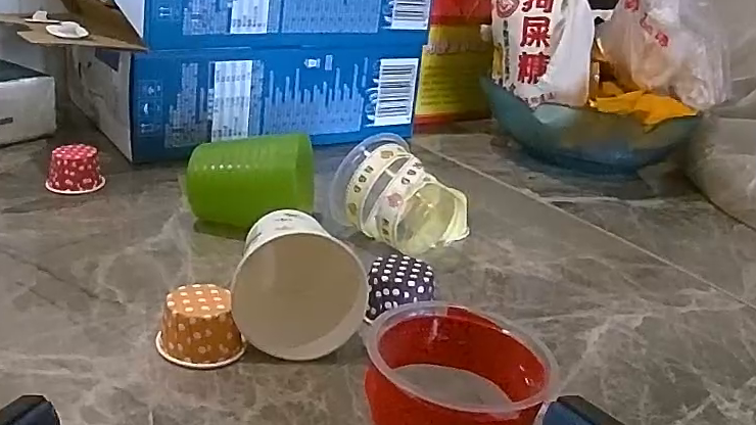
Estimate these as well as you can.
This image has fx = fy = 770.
**Question:** To carry something from the red translucent plastic cup located at column 489, row 373 over to the white paper cup located at column 296, row 286, which direction in the camera image does the arm travel, left or right?
**Answer:** left

**Question:** If the two objects were actually the same size, which would look smaller in the image, the green cup located at column 234, row 180 or the red translucent plastic cup located at column 489, row 373?
**Answer:** the green cup

**Question:** Considering only the red translucent plastic cup located at column 489, row 373 and the green cup located at column 234, row 180, is the red translucent plastic cup located at column 489, row 373 in the foreground or the background?
**Answer:** the foreground

**Question:** Putting the red translucent plastic cup located at column 489, row 373 into the spot the orange dotted cup located at column 199, row 336 currently occupies means moving it which way in the image, right or left?
**Answer:** left

